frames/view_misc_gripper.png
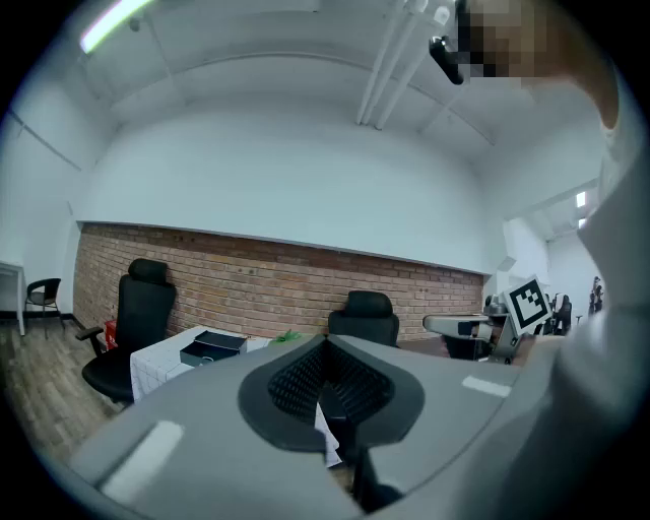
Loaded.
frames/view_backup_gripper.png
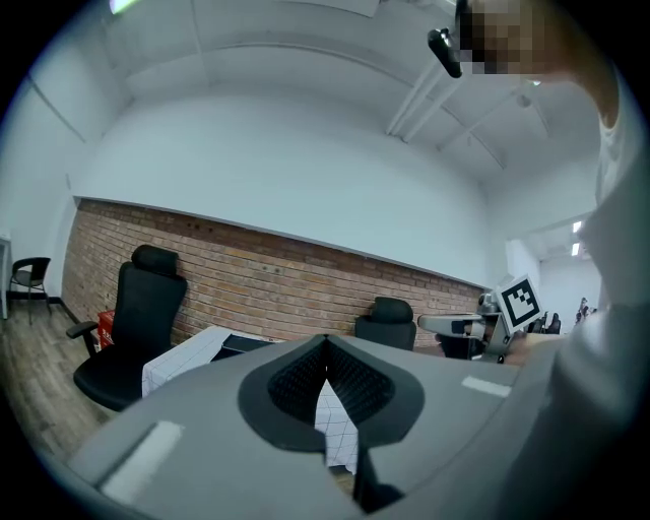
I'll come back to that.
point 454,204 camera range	52.4 in
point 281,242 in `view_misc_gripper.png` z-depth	41.9 in
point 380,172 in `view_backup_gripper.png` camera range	44.4 in
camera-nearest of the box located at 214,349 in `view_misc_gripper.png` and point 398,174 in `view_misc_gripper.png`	The box located at 214,349 in `view_misc_gripper.png`
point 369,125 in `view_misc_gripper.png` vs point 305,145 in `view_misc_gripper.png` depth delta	7.1 in
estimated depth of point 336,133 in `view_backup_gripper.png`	43.5 in
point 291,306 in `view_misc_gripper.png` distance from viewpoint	39.7 in
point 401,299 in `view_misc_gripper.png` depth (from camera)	45.3 in
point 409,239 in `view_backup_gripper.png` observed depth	42.8 in
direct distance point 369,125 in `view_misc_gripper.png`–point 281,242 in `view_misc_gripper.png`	59.8 in
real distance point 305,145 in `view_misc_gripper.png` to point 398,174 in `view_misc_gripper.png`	32.8 in
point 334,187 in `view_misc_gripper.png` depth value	41.6 in
